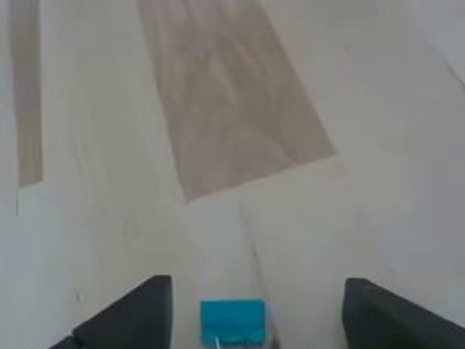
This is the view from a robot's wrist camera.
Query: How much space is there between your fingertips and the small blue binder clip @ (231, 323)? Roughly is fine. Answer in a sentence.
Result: The straight-line distance between the gripper tips and the small blue binder clip @ (231, 323) is 1 centimetre.
